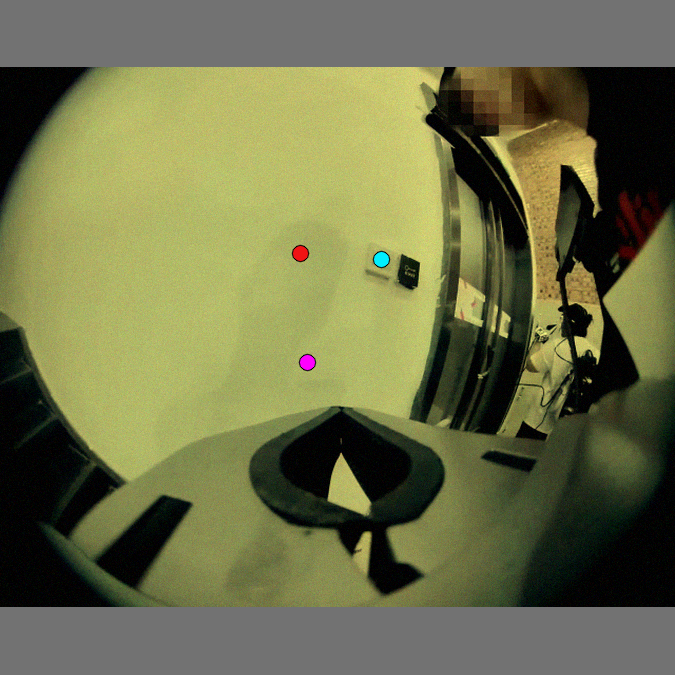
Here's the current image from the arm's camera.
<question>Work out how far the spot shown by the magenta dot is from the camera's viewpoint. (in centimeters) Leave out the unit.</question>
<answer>38.5</answer>
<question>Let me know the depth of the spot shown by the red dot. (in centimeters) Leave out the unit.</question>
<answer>33.7</answer>
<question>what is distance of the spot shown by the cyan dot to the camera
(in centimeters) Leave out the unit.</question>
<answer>41.7</answer>
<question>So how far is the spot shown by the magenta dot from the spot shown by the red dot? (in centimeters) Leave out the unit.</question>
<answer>26.2</answer>
